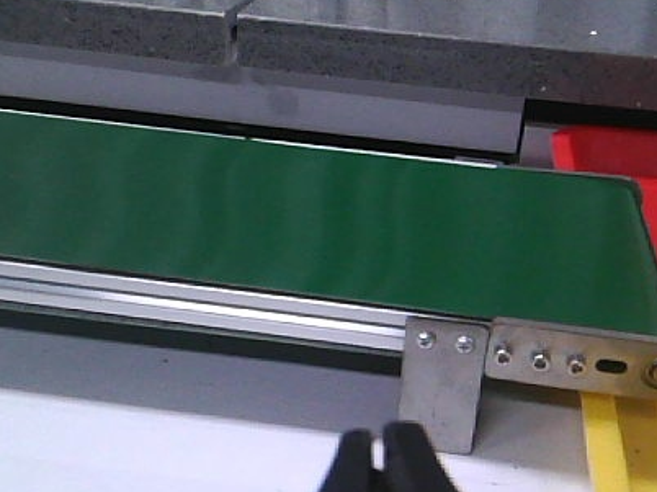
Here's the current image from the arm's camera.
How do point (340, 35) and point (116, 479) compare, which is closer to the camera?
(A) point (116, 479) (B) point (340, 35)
A
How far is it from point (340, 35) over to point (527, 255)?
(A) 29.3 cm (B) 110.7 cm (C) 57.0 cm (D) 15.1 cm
A
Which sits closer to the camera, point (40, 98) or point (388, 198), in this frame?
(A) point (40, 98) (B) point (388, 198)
B
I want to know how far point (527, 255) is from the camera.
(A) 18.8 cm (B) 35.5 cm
B
